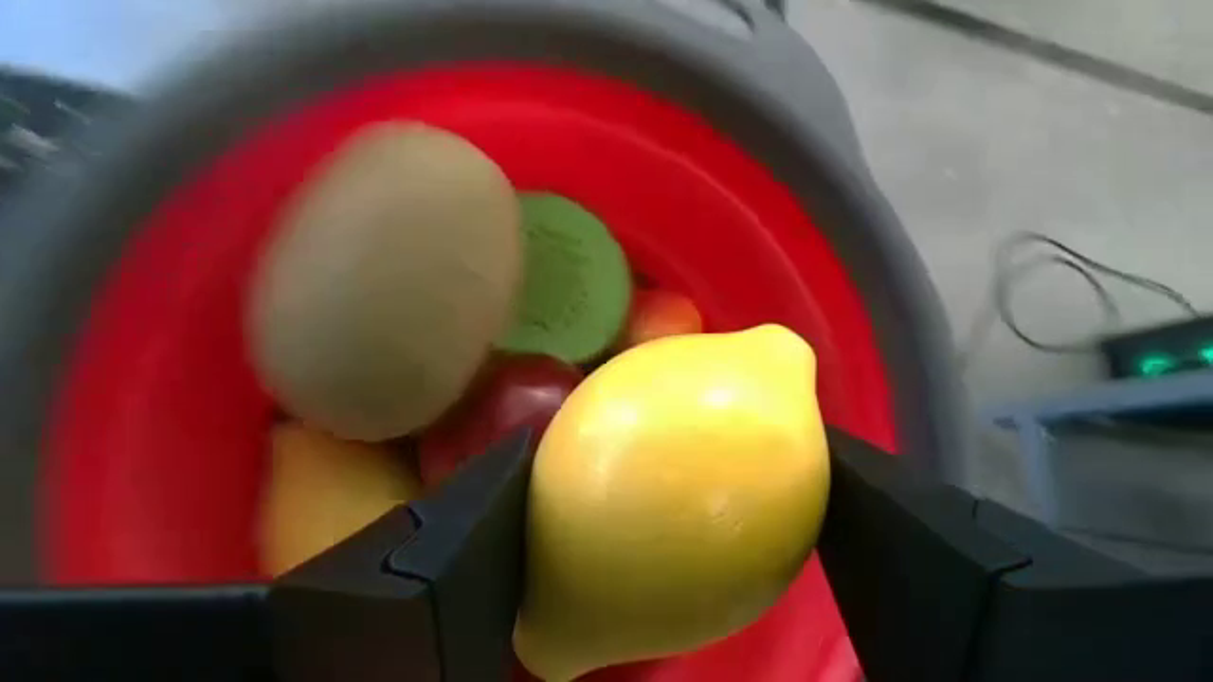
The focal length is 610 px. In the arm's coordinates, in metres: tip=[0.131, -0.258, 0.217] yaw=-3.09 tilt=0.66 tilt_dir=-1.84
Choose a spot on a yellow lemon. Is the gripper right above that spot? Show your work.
Yellow lemon: at (673, 495)
Going straight down, the gripper lands at: (677, 443)
Offset right in the picture ≈ -0.010 m
Offset up in the picture ≈ -0.010 m
Picture right, in the arm's axes = (cos(yaw), sin(yaw)) = (cos(-3.09), sin(-3.09)) = (-0.999, -0.052)
Picture up, in the arm's axes = (-sin(yaw), cos(yaw)) = (0.052, -0.999)
Move = offset right · picture right + offset up · picture up = -0.010 · (-0.999, -0.052) + (-0.010) · (0.052, -0.999) = (0.009, 0.011) m
New position = tip + move = (0.131, -0.258) + (0.009, 0.011) = (0.140, -0.247) m
Distance to move = √(0.009² + 0.011²) = 0.014 m
Lined up (within 0.02 m)? 0.014 < 0.02, so yes
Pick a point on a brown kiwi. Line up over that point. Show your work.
Brown kiwi: at (389, 275)
Going straight down, the gripper lands at: (677, 443)
Offset right in the picture ≈ -0.053 m
Offset up in the picture ≈ 0.033 m
Picture right, in the arm's axes = (cos(yaw), sin(yaw)) = (cos(-3.09), sin(-3.09)) = (-0.999, -0.052)
Picture up, in the arm's axes = (-sin(yaw), cos(yaw)) = (0.052, -0.999)
Move = offset right · picture right + offset up · picture up = -0.053 · (-0.999, -0.052) + 0.033 · (0.052, -0.999) = (0.055, -0.030) m
New position = tip + move = (0.131, -0.258) + (0.055, -0.030) = (0.186, -0.288) m
Distance to move = √(0.055² + (-0.030)²) = 0.063 m
Already lined up (within 0.02 m)? 0.063 ≥ 0.02, so no
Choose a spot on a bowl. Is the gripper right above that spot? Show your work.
Bowl: at (133, 436)
Going straight down, the gripper lands at: (677, 443)
Offset right in the picture ≈ -0.100 m
Offset up in the picture ≈ 0.001 m
Picture right, in the arm's axes = (cos(yaw), sin(yaw)) = (cos(-3.09), sin(-3.09)) = (-0.999, -0.052)
Picture up, in the arm's axes = (-sin(yaw), cos(yaw)) = (0.052, -0.999)
Move = offset right · picture right + offset up · picture up = -0.100 · (-0.999, -0.052) + 0.001 · (0.052, -0.999) = (0.100, 0.004) m
New position = tip + move = (0.131, -0.258) + (0.100, 0.004) = (0.231, -0.254) m
Distance to move = √(0.100² + 0.004²) = 0.100 m
Lined up (within 0.02 m)? 0.100 ≥ 0.02, so no
